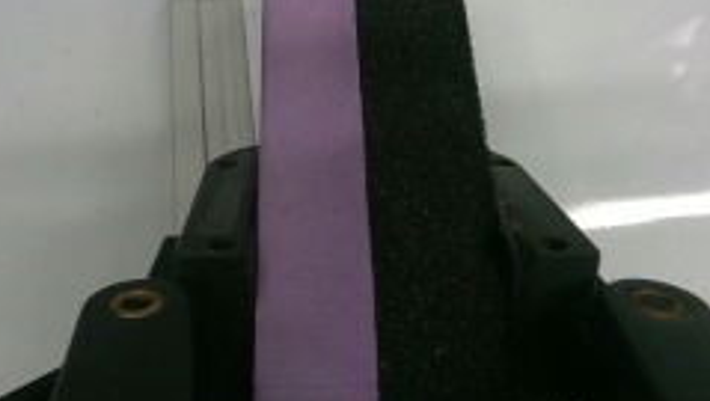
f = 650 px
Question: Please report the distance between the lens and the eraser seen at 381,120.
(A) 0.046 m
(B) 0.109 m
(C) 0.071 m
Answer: C

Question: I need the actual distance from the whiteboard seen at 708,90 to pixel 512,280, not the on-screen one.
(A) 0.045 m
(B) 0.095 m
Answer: B

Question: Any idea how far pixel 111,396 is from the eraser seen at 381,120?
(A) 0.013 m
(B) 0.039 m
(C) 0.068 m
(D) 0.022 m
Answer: B

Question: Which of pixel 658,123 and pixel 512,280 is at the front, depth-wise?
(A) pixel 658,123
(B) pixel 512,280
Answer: B

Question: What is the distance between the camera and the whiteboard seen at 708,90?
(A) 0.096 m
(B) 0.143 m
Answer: B

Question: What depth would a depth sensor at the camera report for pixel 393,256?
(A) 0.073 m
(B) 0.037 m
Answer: A

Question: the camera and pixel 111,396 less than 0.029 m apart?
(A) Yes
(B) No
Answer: B

